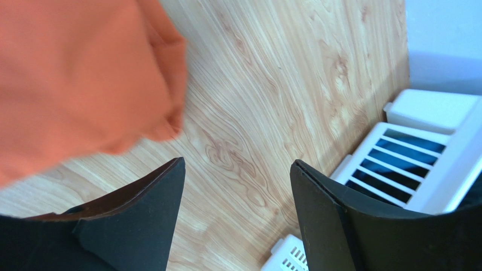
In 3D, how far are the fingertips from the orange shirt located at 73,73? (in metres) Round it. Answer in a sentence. The straight-line distance between the gripper tips and the orange shirt located at 73,73 is 0.12 m.
